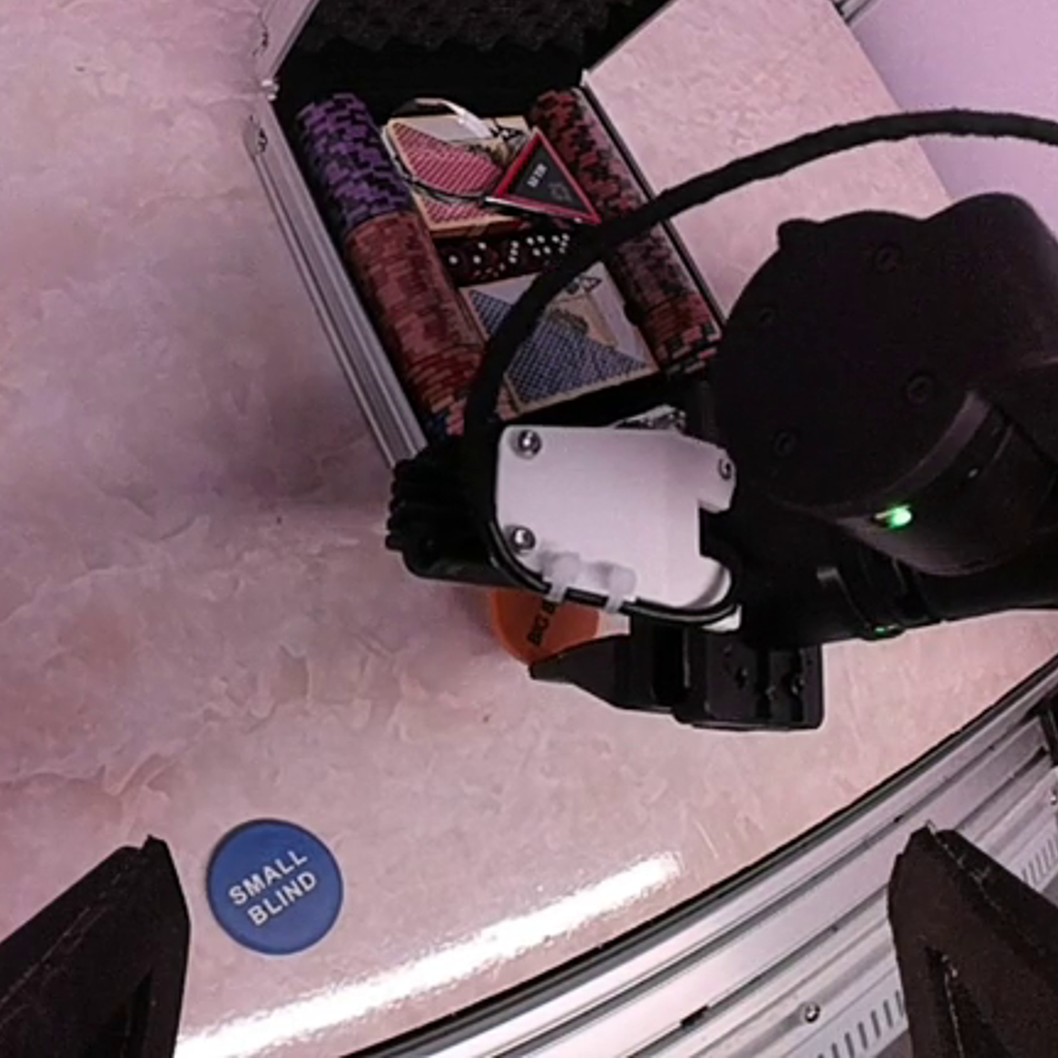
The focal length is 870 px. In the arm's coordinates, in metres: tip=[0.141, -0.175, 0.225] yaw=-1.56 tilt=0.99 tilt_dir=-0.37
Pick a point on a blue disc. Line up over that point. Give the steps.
Blue disc: pixel (273, 880)
Where the gripper would land: (220, 855)
Gap right in the picture: about 0.019 m
Gap up in the picture: about -0.007 m
Picture right, in the arm's axes = (cos(yaw), sin(yaw)) = (cos(-1.56), sin(-1.56)) = (0.011, -1.000)
Picture up, in the arm's axes = (-sin(yaw), cos(yaw)) = (1.000, 0.011)
Move = gap right * picture right + gap up * picture up = 0.019 * (0.011, -1.000) + (-0.007) * (1.000, 0.011) = (-0.007, -0.019) m
New position = tip + move = (0.141, -0.175) + (-0.007, -0.019) = (0.134, -0.194) m
Length of the move = sqrt((-0.007)^2 + (-0.019)^2) = 0.02025 m
Lined up before the move (within 0.02 m)? 0.02025 >= 0.02, so no
